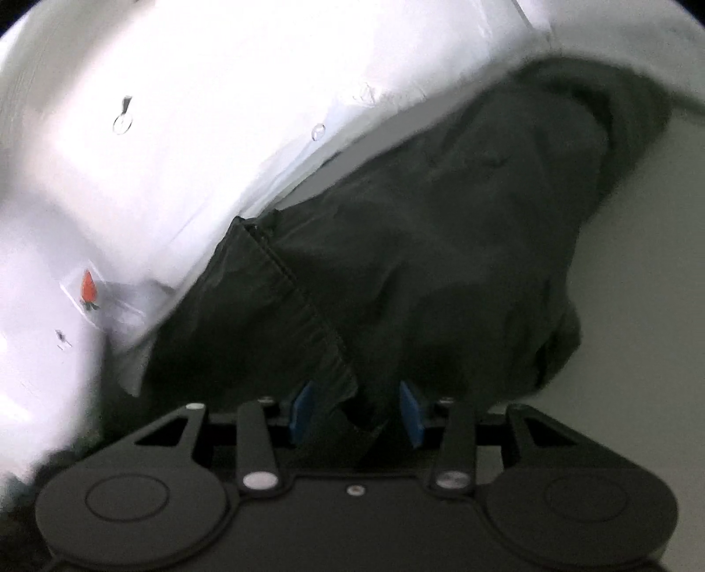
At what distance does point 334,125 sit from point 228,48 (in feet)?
0.65

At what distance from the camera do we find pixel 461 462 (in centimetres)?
5.9

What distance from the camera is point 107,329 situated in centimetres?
45.6

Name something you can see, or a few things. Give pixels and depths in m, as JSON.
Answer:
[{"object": "grey counter", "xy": [639, 285], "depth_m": 0.158}]

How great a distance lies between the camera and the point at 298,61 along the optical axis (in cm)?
35.2

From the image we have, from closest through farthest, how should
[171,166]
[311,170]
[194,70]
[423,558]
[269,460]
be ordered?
[423,558] → [269,460] → [194,70] → [171,166] → [311,170]

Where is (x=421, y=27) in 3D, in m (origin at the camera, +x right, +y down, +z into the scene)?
(0.090, -0.410, 0.359)

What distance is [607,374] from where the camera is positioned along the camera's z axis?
14.8cm

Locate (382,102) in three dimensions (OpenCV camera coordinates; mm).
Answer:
(32, -299, 432)

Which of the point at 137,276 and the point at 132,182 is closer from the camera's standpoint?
the point at 132,182

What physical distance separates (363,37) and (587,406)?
0.50 metres

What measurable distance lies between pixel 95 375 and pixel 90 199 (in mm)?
373

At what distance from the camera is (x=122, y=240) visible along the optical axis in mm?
391

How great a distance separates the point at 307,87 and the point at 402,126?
14.8 centimetres

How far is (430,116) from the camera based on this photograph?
1.301 feet

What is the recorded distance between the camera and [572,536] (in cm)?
3.3

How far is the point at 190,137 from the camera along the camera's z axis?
0.36 meters
